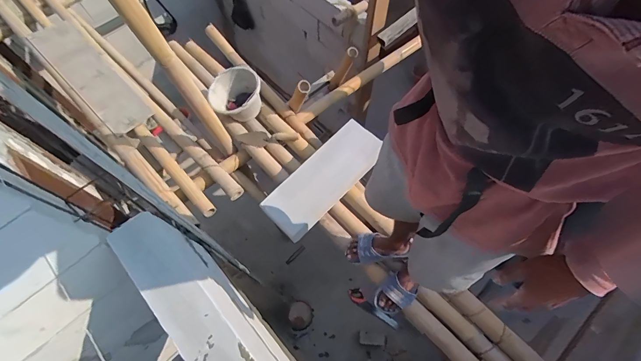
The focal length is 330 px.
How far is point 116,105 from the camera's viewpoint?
1521mm

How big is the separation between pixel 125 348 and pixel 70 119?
5.705ft

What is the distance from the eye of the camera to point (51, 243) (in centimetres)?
60.5

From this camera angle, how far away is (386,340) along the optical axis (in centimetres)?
249.9

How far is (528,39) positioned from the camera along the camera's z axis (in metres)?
0.218

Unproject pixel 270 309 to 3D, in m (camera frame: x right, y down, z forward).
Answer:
(-0.397, 1.026, 2.588)

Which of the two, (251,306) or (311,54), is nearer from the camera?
(251,306)

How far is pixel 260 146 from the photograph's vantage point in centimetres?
148.5

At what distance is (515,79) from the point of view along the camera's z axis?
238 millimetres

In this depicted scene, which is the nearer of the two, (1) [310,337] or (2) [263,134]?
(2) [263,134]

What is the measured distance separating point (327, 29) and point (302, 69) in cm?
41.9

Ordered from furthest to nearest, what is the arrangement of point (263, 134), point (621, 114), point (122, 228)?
point (263, 134)
point (122, 228)
point (621, 114)

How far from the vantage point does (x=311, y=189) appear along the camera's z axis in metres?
1.295

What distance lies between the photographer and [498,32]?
0.223 metres

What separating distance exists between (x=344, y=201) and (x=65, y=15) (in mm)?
2033

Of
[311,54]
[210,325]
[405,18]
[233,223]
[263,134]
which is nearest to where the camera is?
[210,325]

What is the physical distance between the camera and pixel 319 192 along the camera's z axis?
4.235ft

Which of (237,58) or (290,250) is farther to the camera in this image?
(290,250)

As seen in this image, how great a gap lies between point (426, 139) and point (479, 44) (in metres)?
0.295

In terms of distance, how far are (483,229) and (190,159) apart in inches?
51.09

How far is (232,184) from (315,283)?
5.225 feet

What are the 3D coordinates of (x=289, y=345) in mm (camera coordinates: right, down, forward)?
(-235, 1253, 2482)

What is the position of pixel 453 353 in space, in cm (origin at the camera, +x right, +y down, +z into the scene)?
(46.8, 60.8, 114.9)
